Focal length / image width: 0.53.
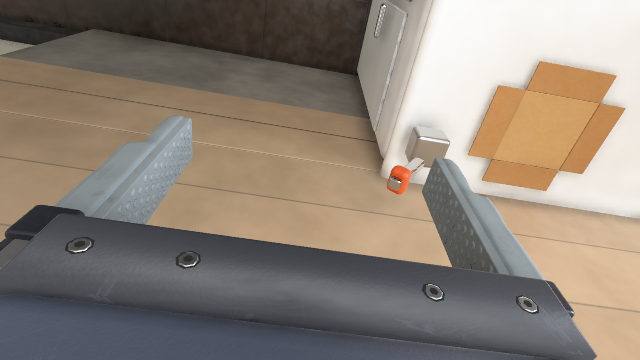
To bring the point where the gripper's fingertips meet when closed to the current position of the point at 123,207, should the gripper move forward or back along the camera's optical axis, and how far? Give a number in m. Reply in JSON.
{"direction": "back", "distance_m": 0.061}

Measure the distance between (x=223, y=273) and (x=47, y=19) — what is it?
5.548 ft

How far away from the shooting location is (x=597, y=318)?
489 mm

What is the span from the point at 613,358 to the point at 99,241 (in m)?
0.588

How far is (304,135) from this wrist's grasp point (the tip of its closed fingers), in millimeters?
676

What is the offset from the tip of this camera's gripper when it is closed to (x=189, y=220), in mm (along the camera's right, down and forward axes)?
(-189, 71, 353)

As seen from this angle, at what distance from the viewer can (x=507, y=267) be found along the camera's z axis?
10.3cm

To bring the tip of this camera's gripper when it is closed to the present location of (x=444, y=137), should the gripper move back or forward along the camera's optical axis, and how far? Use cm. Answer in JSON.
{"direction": "forward", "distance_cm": 43.8}

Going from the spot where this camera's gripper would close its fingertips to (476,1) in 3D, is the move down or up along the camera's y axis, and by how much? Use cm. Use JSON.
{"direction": "up", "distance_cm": 26.9}

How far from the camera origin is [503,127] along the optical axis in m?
0.649

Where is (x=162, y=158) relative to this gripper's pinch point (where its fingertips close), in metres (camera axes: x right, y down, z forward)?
(-0.054, 0.003, -0.036)

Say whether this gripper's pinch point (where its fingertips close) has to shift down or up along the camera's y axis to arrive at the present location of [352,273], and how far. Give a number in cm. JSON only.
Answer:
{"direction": "down", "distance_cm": 3.1}

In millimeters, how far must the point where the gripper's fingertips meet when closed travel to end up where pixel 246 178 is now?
490

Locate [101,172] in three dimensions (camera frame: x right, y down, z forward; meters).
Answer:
(-0.068, -0.002, 0.109)

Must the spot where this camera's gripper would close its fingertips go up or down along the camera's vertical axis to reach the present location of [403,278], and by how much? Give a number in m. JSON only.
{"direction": "down", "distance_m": 0.032}

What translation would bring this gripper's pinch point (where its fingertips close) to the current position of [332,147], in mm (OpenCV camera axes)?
(32, -64, 640)

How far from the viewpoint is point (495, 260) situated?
10.6 centimetres

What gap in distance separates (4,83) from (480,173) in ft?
3.499

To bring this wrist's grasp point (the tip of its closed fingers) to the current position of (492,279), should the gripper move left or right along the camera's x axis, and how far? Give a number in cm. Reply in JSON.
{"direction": "right", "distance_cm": 4.2}

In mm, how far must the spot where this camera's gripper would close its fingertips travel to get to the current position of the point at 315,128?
724
